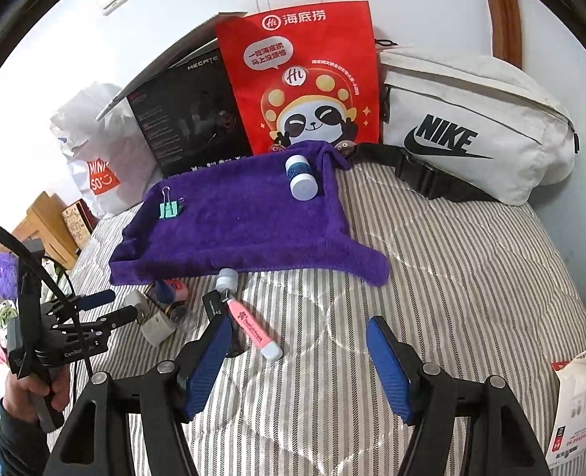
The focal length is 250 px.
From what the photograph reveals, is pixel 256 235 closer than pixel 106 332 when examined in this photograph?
No

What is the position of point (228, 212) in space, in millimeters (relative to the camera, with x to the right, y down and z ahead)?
(-95, -38, 354)

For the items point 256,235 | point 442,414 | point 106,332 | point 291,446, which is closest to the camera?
point 442,414

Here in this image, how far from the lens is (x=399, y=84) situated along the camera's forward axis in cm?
29.4

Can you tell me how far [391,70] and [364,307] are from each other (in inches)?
13.54

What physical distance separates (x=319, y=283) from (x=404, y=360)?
0.564 ft

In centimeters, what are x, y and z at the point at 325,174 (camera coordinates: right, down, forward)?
(4.4, -8.8, 32.6)

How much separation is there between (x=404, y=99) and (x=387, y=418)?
40.0 centimetres

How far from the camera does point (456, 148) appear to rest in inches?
10.81

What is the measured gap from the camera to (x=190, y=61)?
30.1cm

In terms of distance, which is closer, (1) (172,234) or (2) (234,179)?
(1) (172,234)

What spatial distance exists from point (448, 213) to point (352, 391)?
0.252m

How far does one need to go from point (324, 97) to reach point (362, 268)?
0.270m

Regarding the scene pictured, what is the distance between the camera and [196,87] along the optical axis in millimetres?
337

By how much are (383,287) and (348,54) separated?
1.077 feet

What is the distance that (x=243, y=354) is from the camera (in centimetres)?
20.8

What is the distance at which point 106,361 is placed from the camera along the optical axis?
0.220 meters

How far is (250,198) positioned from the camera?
365mm

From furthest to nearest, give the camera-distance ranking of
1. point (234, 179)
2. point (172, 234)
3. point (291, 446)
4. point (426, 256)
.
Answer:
point (234, 179) → point (172, 234) → point (426, 256) → point (291, 446)

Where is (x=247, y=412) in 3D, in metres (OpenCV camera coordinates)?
(-0.040, 0.148, 0.167)

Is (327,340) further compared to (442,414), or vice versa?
(327,340)

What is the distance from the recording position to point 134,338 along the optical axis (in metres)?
0.239

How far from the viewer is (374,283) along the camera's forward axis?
226 millimetres
